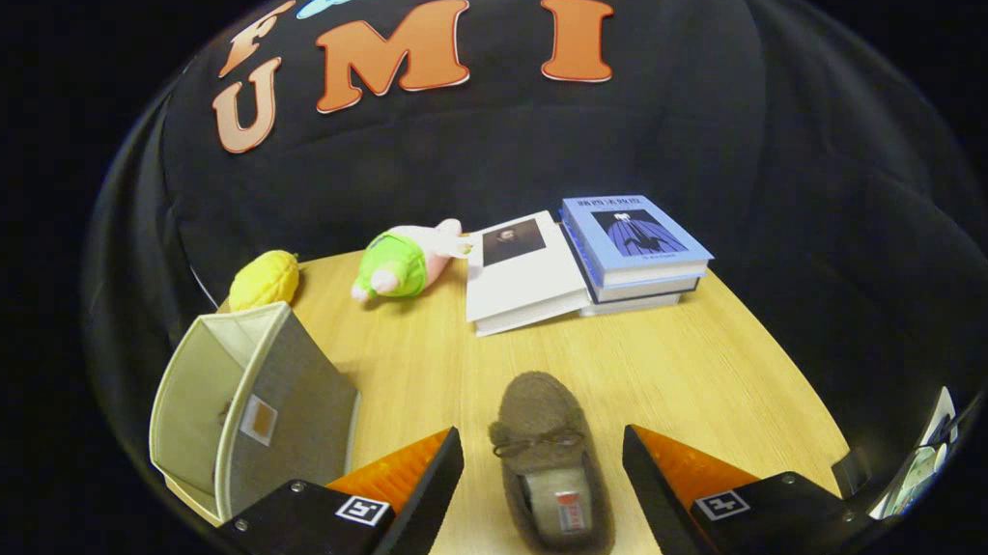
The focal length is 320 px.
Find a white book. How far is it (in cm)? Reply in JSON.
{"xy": [526, 289], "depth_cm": 41.6}
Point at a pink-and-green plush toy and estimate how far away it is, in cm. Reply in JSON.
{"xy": [406, 258], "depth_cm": 41.5}
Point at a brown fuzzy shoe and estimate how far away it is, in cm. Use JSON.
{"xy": [539, 431], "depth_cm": 23.3}
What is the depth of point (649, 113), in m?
0.582
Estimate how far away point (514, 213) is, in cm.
72.2
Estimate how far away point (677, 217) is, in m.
0.793
